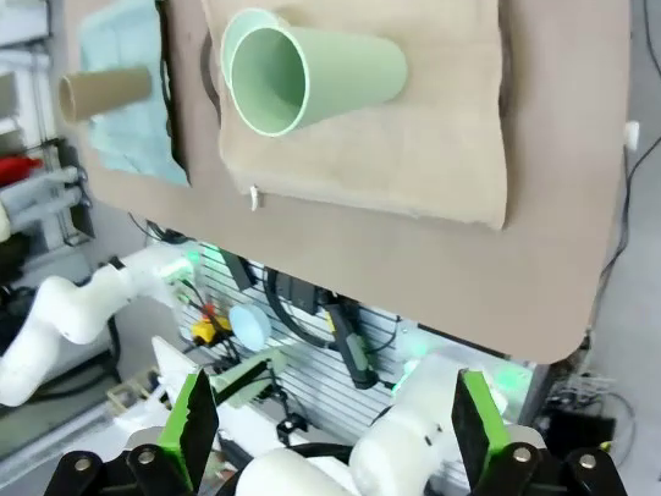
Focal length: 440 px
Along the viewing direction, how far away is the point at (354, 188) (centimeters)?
48.5 cm
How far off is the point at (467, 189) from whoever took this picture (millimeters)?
401 mm
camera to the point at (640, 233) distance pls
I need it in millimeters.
1023 mm
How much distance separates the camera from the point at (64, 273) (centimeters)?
400.3 cm
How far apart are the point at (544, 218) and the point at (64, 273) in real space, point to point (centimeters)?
467.4 cm
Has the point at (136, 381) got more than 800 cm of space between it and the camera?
No
